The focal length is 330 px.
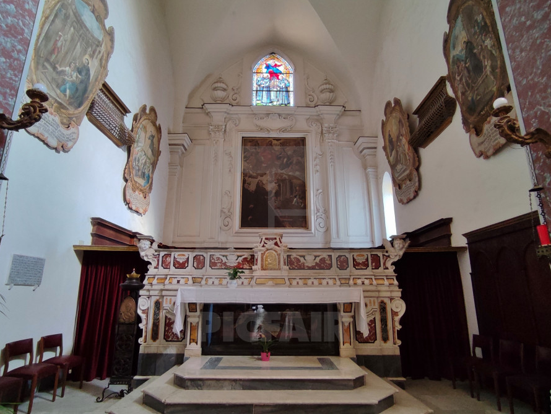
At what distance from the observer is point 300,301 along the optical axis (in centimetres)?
496

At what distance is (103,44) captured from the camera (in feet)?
19.8

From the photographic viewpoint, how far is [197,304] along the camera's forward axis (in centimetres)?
512

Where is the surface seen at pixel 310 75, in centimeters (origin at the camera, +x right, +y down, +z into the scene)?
(120, -450, 1152)

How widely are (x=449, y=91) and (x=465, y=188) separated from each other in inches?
70.1

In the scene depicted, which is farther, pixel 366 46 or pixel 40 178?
pixel 366 46

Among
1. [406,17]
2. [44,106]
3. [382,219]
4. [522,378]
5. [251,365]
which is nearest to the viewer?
[44,106]

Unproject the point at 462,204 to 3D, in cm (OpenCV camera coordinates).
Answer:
(306, -4, 548)

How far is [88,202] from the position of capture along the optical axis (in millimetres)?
5810

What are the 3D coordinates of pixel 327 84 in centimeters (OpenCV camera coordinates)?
(174, -407, 1122)

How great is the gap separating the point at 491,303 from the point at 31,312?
21.1 ft

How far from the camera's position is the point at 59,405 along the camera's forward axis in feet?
13.5

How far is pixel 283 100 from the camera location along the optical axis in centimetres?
1134

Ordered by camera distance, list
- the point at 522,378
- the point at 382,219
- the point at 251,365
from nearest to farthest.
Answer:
the point at 522,378 < the point at 251,365 < the point at 382,219

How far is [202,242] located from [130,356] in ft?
16.8

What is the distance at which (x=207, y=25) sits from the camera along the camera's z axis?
32.9 feet

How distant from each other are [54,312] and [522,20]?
679cm

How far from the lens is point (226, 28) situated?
1033 cm

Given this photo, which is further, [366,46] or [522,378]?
[366,46]

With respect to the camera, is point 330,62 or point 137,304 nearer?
point 137,304

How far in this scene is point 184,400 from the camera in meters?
3.41

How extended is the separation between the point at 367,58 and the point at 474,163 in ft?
21.3

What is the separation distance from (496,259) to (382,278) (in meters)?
1.59
